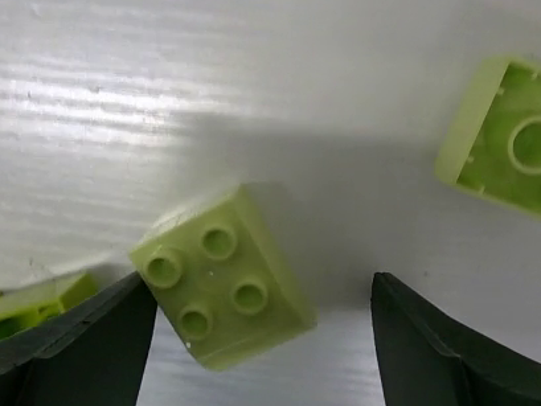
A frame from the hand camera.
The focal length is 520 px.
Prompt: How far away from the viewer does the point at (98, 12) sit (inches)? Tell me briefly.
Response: From where the picture was taken, the point at (98, 12) is about 5.4 in away.

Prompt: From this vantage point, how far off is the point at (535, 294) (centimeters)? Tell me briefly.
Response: From the lens, the point at (535, 294) is about 14.7 cm away.

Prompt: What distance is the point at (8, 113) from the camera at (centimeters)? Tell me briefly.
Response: Relative to the camera, the point at (8, 113) sits at a depth of 14.6 cm.

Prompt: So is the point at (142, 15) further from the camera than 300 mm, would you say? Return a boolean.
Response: false

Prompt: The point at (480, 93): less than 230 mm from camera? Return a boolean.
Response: true

